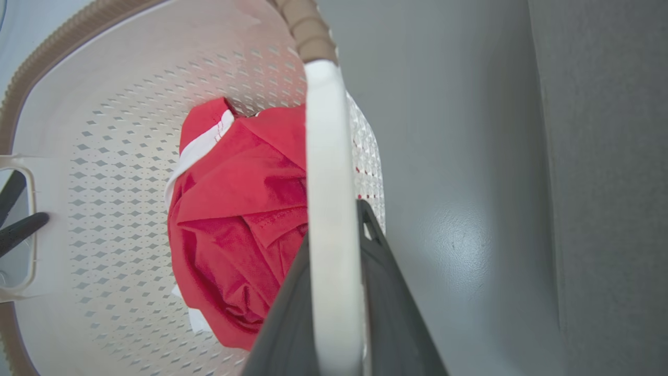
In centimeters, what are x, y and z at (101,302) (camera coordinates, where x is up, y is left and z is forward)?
(-9.7, 19.6, 20.7)

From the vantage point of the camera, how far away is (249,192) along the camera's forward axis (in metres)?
0.146

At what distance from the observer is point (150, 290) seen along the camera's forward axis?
23.0 centimetres

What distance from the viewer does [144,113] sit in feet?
0.693

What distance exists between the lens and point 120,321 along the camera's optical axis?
0.203 meters

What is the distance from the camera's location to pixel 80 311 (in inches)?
7.61

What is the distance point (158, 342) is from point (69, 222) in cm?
12.6

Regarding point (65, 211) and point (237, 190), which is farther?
point (65, 211)

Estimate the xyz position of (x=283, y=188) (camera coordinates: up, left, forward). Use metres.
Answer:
(-0.001, 0.029, 0.150)

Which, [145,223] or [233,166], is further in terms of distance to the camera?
[145,223]

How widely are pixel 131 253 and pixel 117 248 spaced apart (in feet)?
0.040

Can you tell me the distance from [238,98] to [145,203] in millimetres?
147

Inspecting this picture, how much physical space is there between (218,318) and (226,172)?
0.316 ft

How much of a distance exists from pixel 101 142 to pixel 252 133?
0.519 ft

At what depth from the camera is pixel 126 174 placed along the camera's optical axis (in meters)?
0.233

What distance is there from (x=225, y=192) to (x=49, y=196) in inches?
6.86

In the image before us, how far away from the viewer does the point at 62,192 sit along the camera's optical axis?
0.202 metres

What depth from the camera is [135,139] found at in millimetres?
226

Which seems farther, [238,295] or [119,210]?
[119,210]

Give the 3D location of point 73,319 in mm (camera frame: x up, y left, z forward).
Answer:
(-103, 202, 187)

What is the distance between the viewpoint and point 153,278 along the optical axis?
0.237 m
